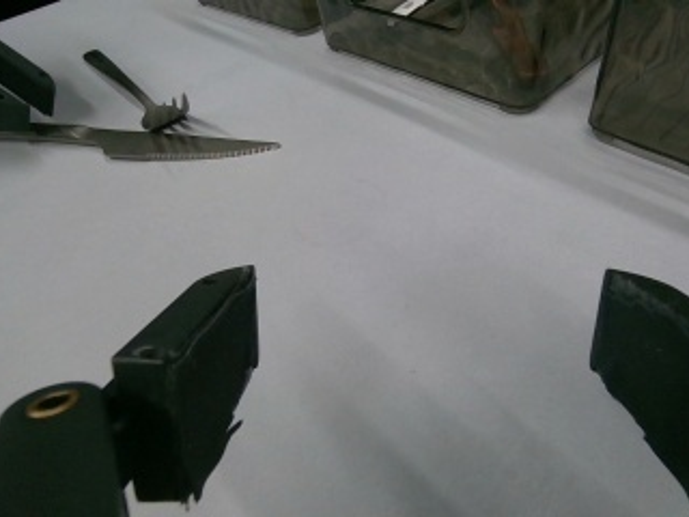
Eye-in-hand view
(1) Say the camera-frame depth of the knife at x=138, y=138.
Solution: 10.3 in
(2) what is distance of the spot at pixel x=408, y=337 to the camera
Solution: 5.7 in
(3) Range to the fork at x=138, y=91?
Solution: 11.9 in
